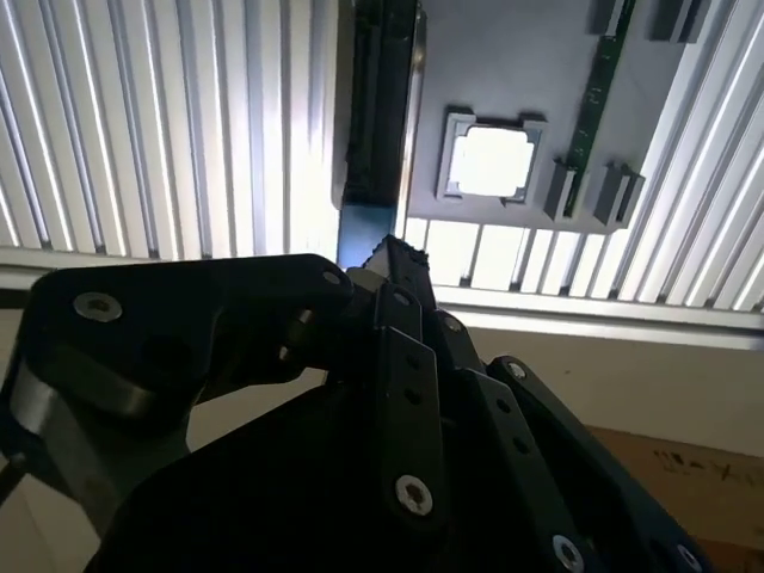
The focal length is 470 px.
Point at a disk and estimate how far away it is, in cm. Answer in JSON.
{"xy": [375, 118], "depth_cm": 16.1}
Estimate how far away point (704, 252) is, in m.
0.35
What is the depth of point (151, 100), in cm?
31.4
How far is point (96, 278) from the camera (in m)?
0.08
